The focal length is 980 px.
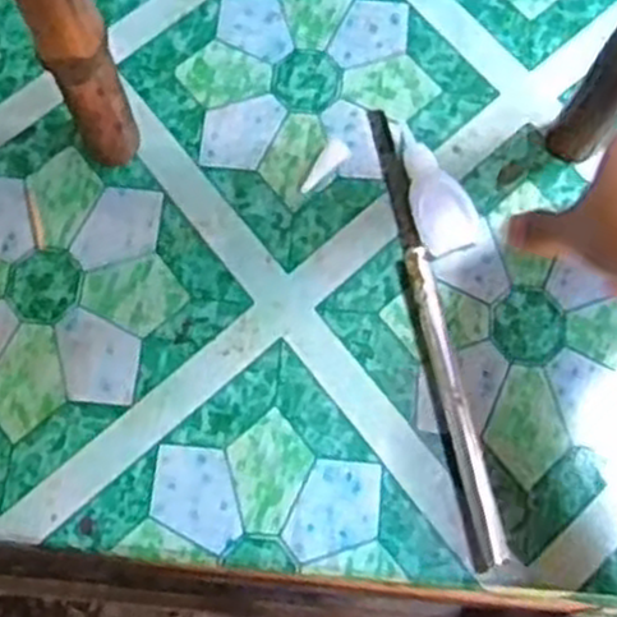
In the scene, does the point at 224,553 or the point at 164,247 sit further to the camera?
the point at 164,247

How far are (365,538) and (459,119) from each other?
22.9 cm

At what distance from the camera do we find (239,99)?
535 mm

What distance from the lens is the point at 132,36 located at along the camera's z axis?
54.6 centimetres

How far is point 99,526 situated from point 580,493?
0.226 meters

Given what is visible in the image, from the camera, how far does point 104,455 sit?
469mm

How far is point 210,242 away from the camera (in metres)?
0.509

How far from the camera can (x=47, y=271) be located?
19.64 inches

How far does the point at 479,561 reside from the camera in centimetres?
45.6

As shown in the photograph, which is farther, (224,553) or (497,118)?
(497,118)

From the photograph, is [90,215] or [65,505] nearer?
[65,505]

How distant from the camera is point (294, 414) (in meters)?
0.479

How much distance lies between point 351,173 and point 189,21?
13.0 cm

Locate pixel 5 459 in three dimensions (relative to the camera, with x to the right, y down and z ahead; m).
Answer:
(-0.144, 0.072, 0.467)

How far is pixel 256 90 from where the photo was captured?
536mm

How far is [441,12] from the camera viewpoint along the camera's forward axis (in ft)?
1.824

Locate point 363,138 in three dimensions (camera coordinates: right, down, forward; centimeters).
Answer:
(2.9, -9.1, 52.6)

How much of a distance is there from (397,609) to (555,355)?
489 millimetres

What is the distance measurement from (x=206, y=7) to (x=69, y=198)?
137mm

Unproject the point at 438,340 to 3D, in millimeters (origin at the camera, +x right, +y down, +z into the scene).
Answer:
(63, 15, 481)

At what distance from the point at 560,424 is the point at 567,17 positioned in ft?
0.777
